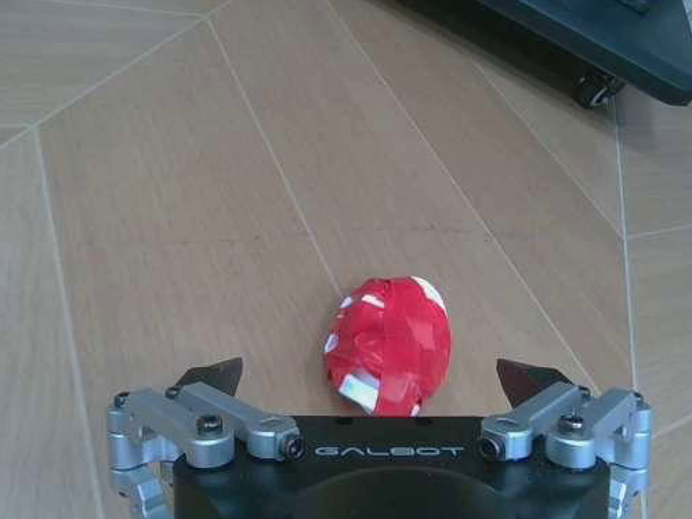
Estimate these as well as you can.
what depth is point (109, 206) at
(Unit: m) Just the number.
0.298

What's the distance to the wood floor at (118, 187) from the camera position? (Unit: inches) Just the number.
12.1

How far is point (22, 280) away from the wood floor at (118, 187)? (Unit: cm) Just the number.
7.8

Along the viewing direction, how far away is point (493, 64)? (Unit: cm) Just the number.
58.9

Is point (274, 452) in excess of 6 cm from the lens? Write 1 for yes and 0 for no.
1

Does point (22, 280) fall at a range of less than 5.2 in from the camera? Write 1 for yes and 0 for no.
0

